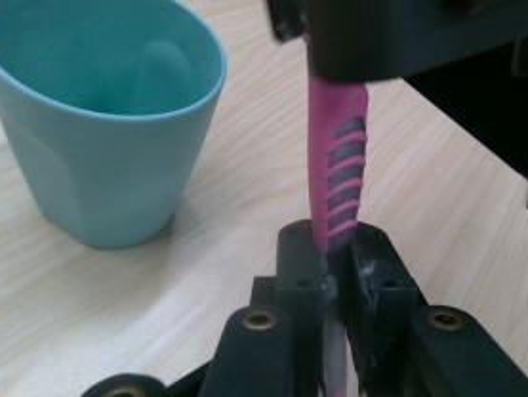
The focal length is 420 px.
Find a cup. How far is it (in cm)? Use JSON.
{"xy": [101, 115], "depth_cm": 13.4}
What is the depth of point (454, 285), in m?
0.295
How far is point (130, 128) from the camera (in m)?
0.140
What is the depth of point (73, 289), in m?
0.200
